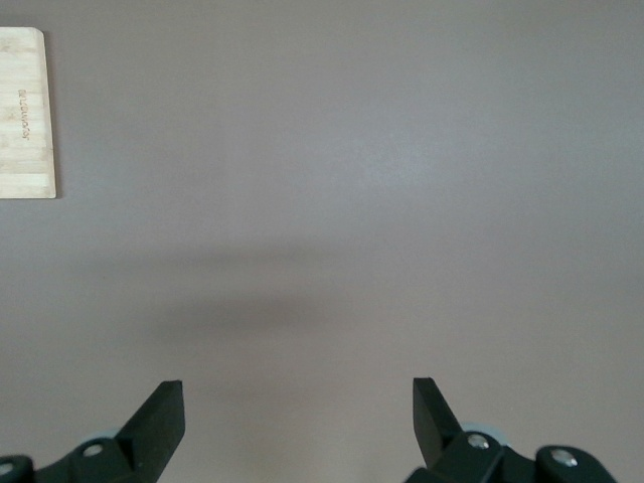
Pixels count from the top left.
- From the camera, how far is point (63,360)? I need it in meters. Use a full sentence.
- Seen from the camera, point (63,360) lies at a depth of 0.612 meters.
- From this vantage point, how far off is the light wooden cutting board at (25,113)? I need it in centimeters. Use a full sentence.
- The distance from the camera to the light wooden cutting board at (25,113) is 55.4 centimeters.
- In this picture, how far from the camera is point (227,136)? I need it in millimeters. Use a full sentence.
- The camera sees point (227,136) at a depth of 573 millimeters.
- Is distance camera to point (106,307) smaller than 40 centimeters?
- No
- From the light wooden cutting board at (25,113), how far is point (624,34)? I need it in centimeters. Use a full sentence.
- The light wooden cutting board at (25,113) and point (624,34) are 86.8 centimeters apart.
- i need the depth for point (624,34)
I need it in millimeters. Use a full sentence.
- The camera sees point (624,34) at a depth of 556 millimeters.
